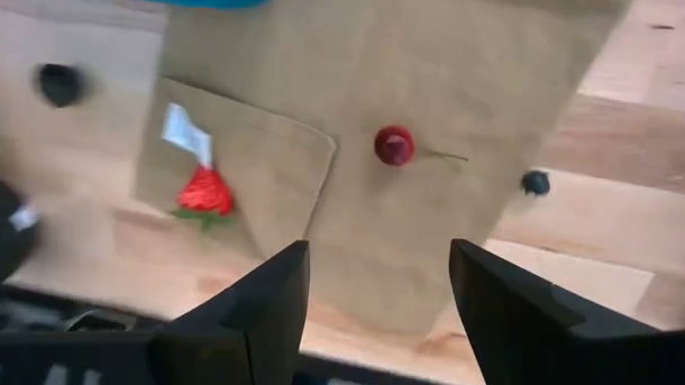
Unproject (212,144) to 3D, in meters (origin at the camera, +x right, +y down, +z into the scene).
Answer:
(-0.083, -0.031, 0.235)

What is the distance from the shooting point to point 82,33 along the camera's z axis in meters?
0.22

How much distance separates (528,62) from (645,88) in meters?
0.07

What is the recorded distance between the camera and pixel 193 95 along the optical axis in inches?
8.83

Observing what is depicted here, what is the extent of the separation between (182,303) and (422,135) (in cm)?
22.8

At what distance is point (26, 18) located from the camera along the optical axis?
0.23 m

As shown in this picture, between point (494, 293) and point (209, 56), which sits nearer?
point (494, 293)

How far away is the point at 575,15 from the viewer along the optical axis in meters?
0.19

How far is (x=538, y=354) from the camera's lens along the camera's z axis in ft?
0.21

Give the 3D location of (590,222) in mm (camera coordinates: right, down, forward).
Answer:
(157, 19, 227)

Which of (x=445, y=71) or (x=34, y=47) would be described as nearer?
(x=445, y=71)

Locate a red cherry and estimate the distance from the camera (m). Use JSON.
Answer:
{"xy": [395, 145], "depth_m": 0.207}

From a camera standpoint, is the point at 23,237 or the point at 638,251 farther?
the point at 23,237

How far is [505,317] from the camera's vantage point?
7.4 cm

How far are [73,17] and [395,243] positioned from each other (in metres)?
0.24

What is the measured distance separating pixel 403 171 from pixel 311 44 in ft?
0.30

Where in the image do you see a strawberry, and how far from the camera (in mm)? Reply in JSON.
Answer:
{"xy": [206, 192], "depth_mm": 227}

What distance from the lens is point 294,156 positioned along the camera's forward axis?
0.742ft

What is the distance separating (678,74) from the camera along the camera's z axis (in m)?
0.19

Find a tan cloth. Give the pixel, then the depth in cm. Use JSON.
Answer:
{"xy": [455, 92], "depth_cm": 20.7}
